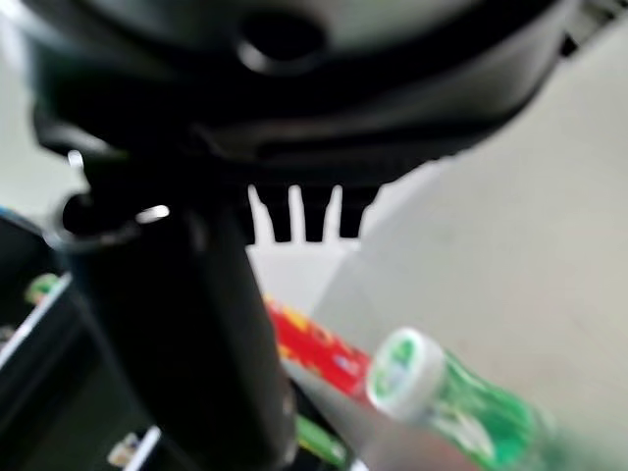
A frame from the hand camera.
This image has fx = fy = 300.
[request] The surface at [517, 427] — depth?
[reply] 16.2 centimeters
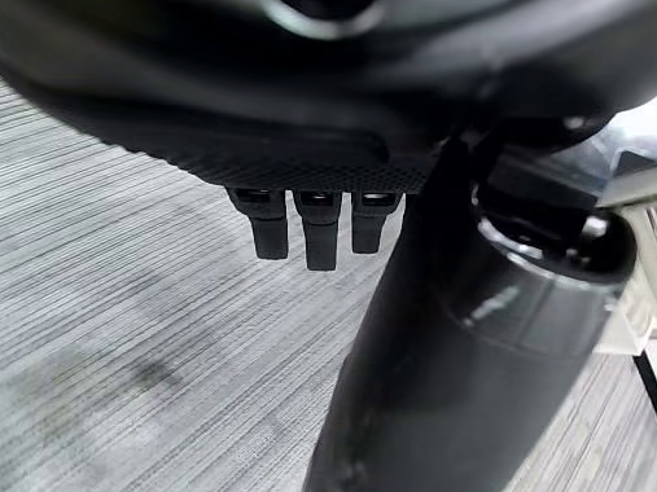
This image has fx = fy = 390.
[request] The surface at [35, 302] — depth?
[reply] 52.8 centimeters
